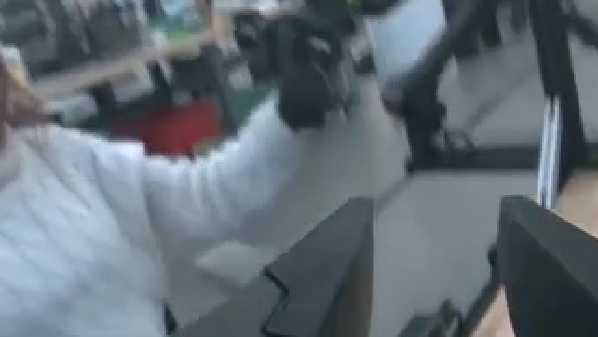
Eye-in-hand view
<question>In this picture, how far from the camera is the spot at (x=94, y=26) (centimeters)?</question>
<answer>373.0cm</answer>
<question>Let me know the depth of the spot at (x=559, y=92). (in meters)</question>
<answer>0.769m</answer>
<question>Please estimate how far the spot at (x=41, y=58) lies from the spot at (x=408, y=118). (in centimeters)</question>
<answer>329.6cm</answer>
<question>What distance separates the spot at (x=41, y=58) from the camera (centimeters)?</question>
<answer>372.3cm</answer>
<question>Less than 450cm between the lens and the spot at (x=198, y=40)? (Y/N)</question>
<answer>Y</answer>
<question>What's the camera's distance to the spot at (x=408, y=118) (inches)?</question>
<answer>36.8in</answer>
